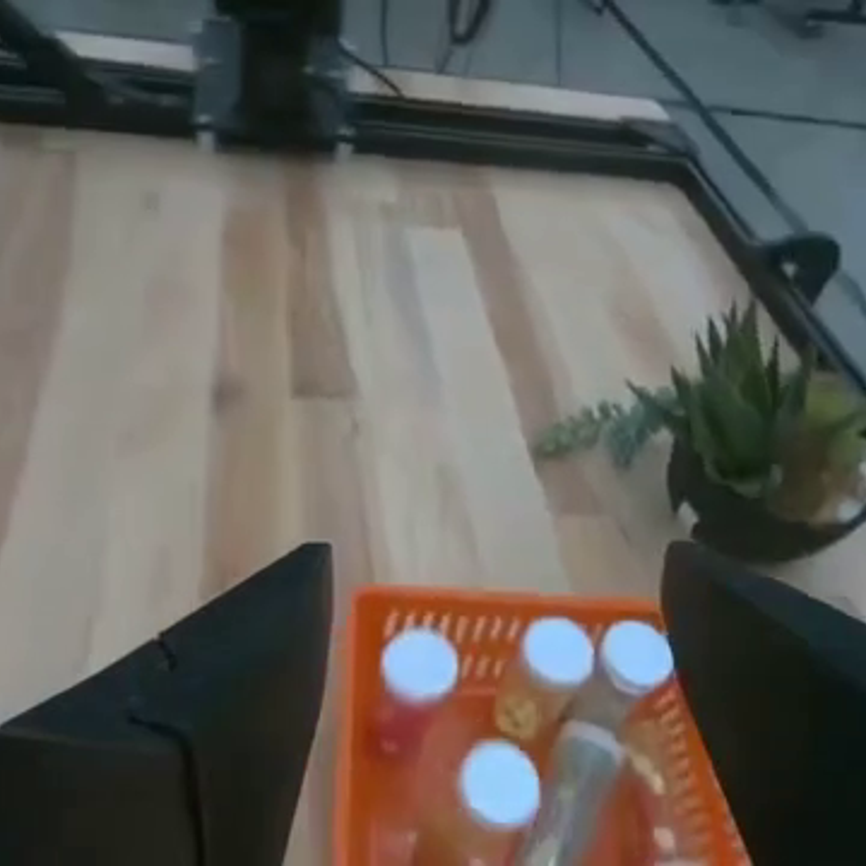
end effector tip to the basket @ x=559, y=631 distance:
0.192 m.
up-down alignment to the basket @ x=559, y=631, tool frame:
Down by 0.114 m.
